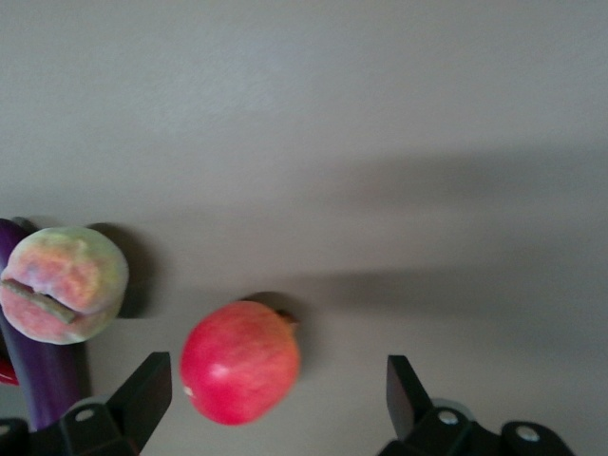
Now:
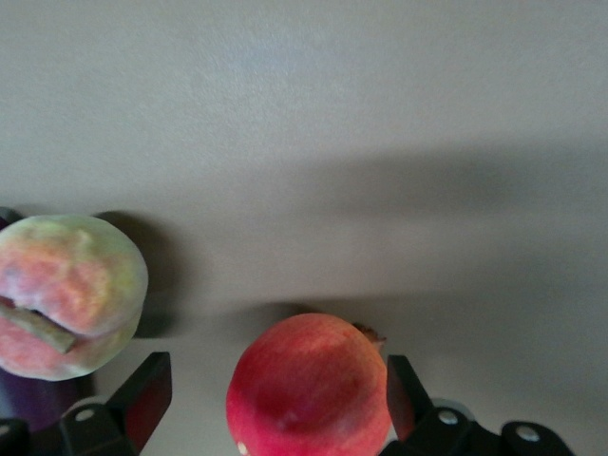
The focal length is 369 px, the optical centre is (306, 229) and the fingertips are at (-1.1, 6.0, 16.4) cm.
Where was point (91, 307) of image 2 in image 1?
[86, 293]
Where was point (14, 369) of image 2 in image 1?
[32, 335]
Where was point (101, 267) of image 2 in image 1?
[93, 265]
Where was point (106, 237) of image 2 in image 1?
[98, 244]
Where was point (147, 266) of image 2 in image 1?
[128, 264]
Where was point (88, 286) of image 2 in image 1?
[84, 279]
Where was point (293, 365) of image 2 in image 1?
[221, 334]
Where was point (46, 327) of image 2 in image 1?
[55, 306]
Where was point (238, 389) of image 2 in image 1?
[187, 352]
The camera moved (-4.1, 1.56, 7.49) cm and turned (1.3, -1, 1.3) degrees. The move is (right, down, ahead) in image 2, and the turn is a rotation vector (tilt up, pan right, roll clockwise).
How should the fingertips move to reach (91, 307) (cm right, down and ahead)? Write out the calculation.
In image 1: (86, 293)
Lens distortion: small
Corrected for the turn = (86, 293) rotated by (-1.3, 1, -1.3) degrees = (95, 306)
Parallax in x = 95 − 91 = 4 px, too small to triangulate
Depth ≈ 16.9 cm
Right of the camera ≈ -10.0 cm
Down from the camera ≈ 3.6 cm
Offset = (right, down, depth) − fingertips = (-10.0, 3.6, 16.9) − (-1.1, 6.0, 16.4) = (-8.9, -2.4, 0.5) cm
Would closing now pinch that exact spot? no
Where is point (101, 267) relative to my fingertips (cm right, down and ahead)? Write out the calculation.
In image 1: (93, 265)
Lens distortion: small, but the point shifts too little to triangulate reliably
Depth ≈ 17.2 cm
Right of the camera = (x − centre x) × depth / focal length = (101 − 306) × 17.2 / 369 = -9.6 cm
Down from the camera = (y − centre y) × depth / focal length = (267 − 229) × 17.2 / 369 = 1.8 cm
Offset = (right, down, depth) − fingertips = (-9.6, 1.8, 17.2) − (-1.1, 6.0, 16.4) = (-8.5, -4.2, 0.8) cm
Would closing now pinch that exact spot? no
